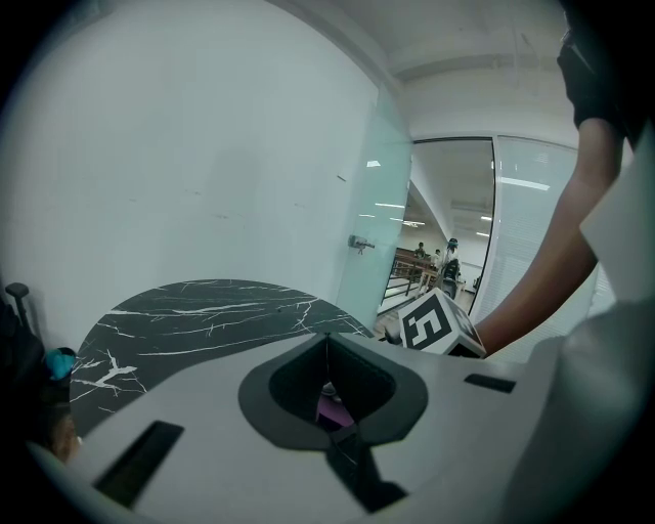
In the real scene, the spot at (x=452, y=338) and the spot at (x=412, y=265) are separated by 420.2 cm, point to point.
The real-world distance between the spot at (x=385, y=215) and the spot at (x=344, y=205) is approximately 48.5 cm.
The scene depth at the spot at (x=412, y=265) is 369.9 cm.
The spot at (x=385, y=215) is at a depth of 126.7 cm.
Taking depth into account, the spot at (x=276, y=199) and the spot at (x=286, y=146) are 28.1 cm apart.
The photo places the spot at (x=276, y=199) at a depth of 73.0 cm.
